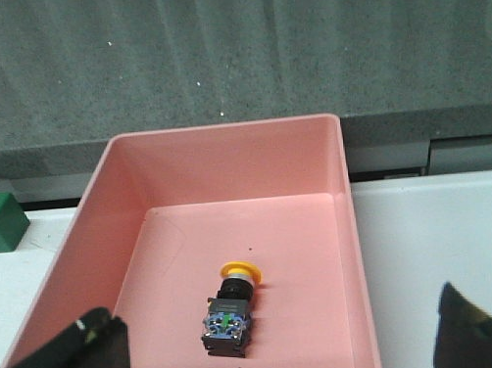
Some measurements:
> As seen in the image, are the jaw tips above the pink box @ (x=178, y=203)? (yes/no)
No.
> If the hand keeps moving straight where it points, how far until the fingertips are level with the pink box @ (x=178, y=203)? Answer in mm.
418 millimetres.
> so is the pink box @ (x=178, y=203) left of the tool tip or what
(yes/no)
Yes.
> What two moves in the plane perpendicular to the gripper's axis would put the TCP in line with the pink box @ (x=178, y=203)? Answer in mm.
108 millimetres to the left; 118 millimetres down.
